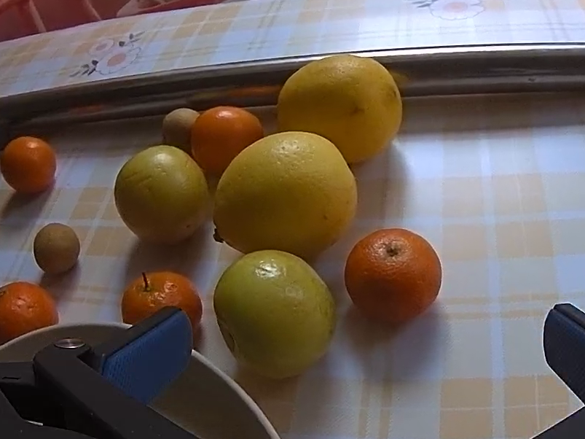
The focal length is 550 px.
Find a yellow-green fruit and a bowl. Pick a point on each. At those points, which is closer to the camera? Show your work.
Yellow-green fruit: at (285, 193), depth ≈ 21.3 cm
Bowl: at (204, 400), depth ≈ 18.5 cm
Comparison: 18.5 < 21.3
Answer: bowl
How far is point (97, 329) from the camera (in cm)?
20.0
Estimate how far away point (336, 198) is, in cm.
22.0
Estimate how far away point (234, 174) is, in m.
0.22
